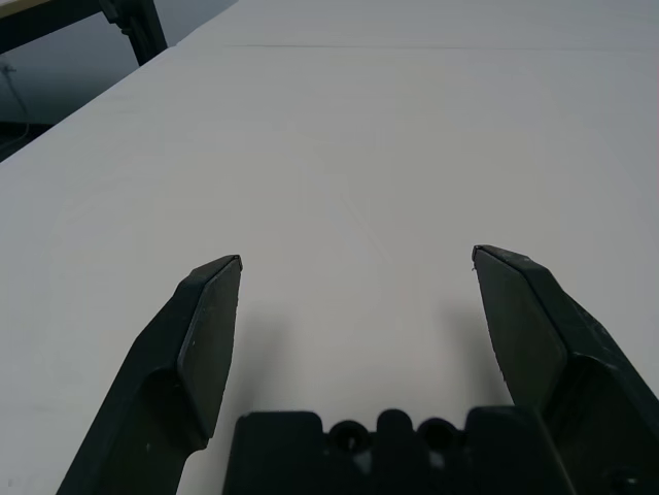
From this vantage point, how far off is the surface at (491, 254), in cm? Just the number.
11.6
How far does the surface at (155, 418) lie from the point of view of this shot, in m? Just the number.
0.079
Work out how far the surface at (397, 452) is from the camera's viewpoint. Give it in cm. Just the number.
6.1
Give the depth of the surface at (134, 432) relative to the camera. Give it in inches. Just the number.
2.8
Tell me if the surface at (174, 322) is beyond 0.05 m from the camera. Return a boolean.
True
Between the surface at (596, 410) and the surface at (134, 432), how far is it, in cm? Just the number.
8.5
